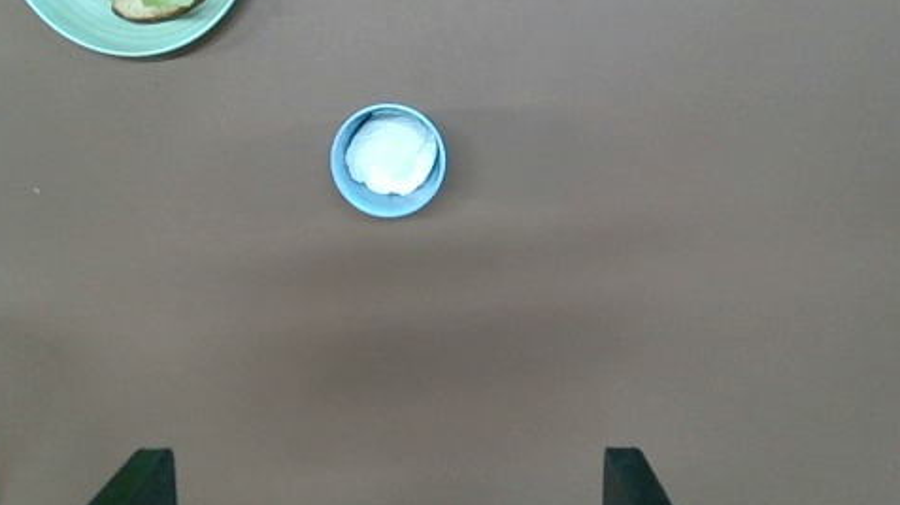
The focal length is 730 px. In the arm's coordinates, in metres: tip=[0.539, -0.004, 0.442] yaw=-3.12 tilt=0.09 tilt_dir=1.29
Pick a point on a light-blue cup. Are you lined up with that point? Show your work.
Light-blue cup: at (376, 204)
Spot straight below the gripper: (438, 180)
Offset right in the picture ≈ -0.047 m
Offset up in the picture ≈ -0.018 m
Picture right, in the arm's axes = (cos(yaw), sin(yaw)) = (cos(-3.12), sin(-3.12)) = (-1.000, -0.022)
Picture up, in the arm's axes = (-sin(yaw), cos(yaw)) = (0.022, -1.000)
Move = offset right × picture right + offset up × picture up = -0.047 × (-1.000, -0.022) + (-0.018) × (0.022, -1.000) = (0.047, 0.019) m
Goal = tip + move = (0.539, -0.004) + (0.047, 0.019) = (0.586, 0.015) m
Distance to move = √(0.047² + 0.019²) = 0.051 m
Lined up (within 0.02 m)? 0.051 ≥ 0.02, so no
